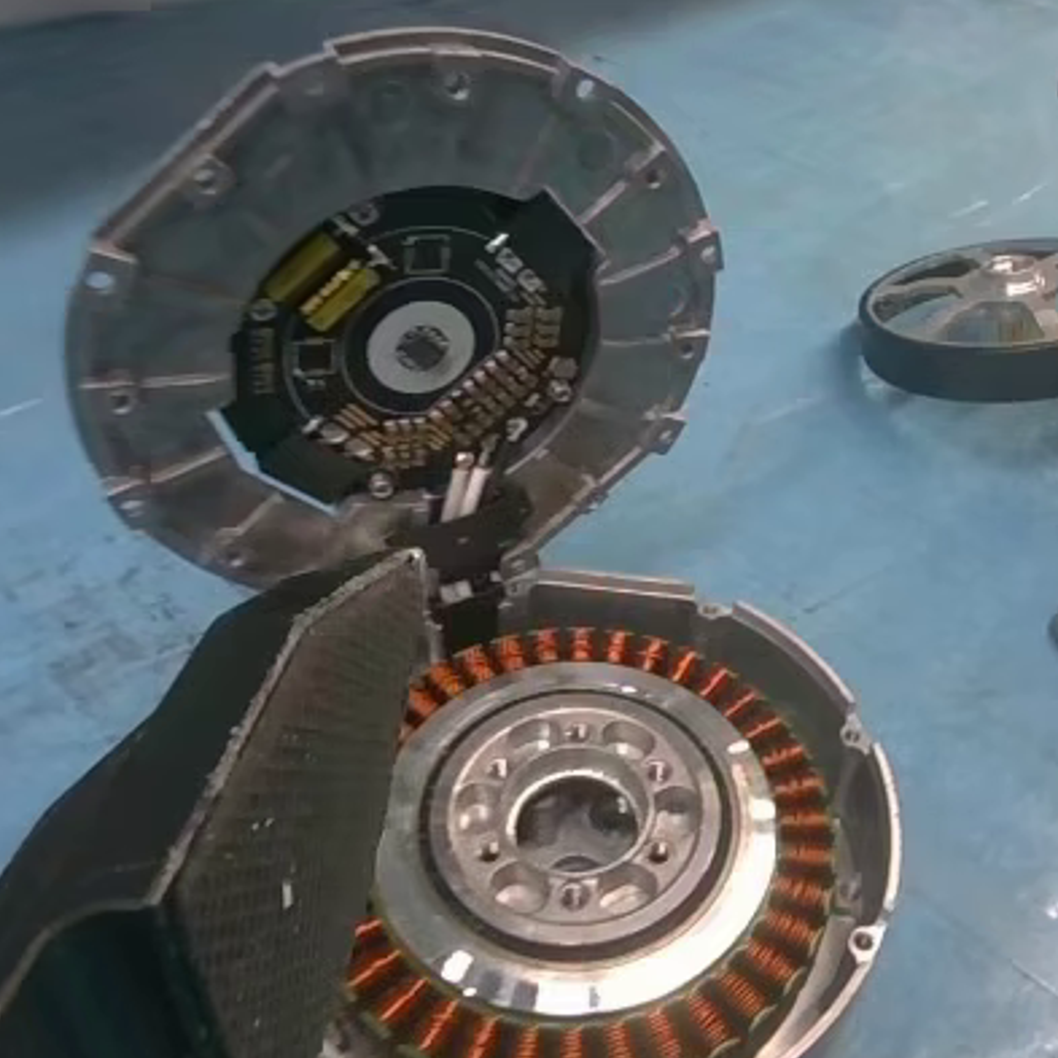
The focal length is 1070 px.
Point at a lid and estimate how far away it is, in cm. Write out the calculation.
Pixel: (418, 267)
Edges: (69, 337), (718, 260)
Span in the image = sqrt((718 - 69)^2 + (337 - 260)^2) = 654 px
Real span ≈ 8.4 cm
Distance = focal length * real span / span in the image = 1070 * 8.4 / 654 = 13.7 cm
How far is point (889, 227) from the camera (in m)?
0.416
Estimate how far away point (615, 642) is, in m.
0.173
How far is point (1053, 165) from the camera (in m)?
0.478
